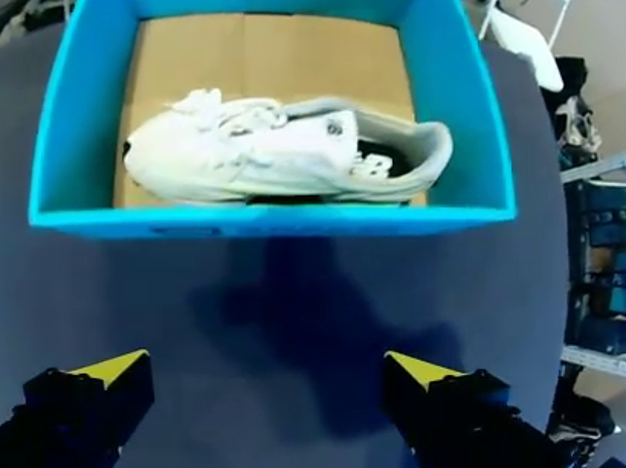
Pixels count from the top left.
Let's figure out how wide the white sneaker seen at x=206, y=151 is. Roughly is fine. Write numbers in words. seventy-three millimetres
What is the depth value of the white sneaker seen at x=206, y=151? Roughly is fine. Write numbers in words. two hundred forty-seven millimetres
